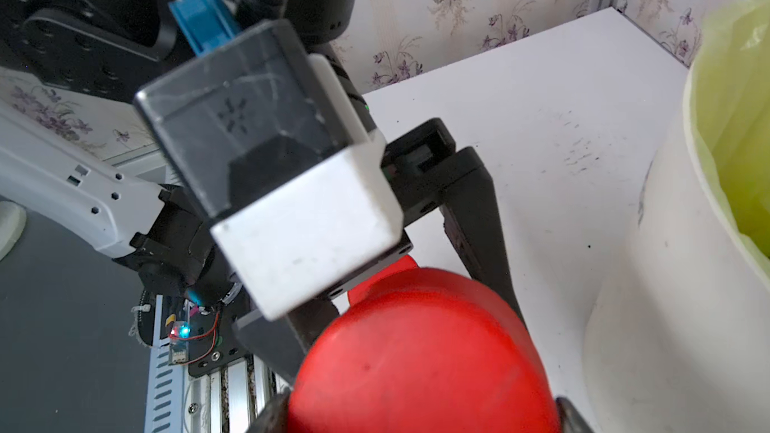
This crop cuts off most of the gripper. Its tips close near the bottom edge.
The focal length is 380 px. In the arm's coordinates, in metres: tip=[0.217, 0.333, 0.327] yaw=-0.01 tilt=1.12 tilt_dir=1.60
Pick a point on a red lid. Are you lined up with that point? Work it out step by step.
Red lid: pixel (423, 424)
Where the gripper would land if it went straight down: (427, 419)
Gap right in the picture ≈ 0.001 m
Gap up in the picture ≈ -0.004 m
Picture right, in the arm's axes = (cos(yaw), sin(yaw)) = (cos(-0.01), sin(-0.01)) = (1.000, -0.010)
Picture up, in the arm's axes = (-sin(yaw), cos(yaw)) = (0.010, 1.000)
Move = gap right * picture right + gap up * picture up = 0.001 * (1.000, -0.010) + (-0.004) * (0.010, 1.000) = (0.001, -0.004) m
New position = tip + move = (0.217, 0.333) + (0.001, -0.004) = (0.218, 0.329) m
Distance to move = sqrt(0.001^2 + (-0.004)^2) = 0.004 m
Lined up (within 0.02 m)? 0.004 < 0.02, so yes
